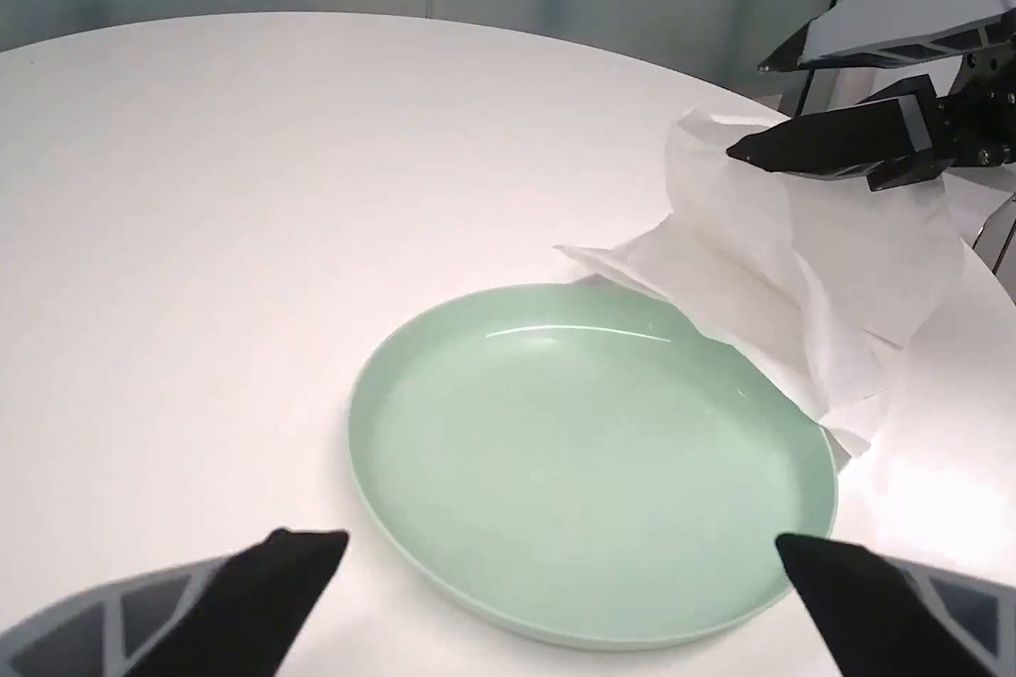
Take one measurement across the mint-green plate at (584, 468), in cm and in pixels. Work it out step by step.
True size ≈ 18.5 cm
Edges: (393, 333), (775, 599)
Size in the image = √((775 - 393)² + (599 - 333)²) = 465 px
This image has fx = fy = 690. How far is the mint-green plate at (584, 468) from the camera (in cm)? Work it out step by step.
Distance from the camera = focal length · true size / size in the image = 690 · 18.5 / 465 = 27.5 cm
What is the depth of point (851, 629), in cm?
8.9
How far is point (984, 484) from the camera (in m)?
0.299
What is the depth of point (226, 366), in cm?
29.0
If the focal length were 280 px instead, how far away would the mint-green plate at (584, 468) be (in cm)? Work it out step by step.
Distance from the camera = focal length · true size / size in the image = 280 · 18.5 / 465 = 11.1 cm
